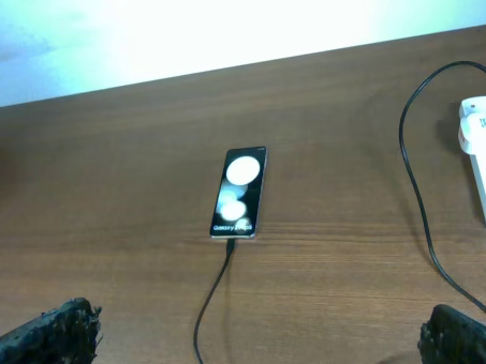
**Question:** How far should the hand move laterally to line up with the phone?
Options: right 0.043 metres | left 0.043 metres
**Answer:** left 0.043 metres

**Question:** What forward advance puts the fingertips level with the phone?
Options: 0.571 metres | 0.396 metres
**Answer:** 0.396 metres

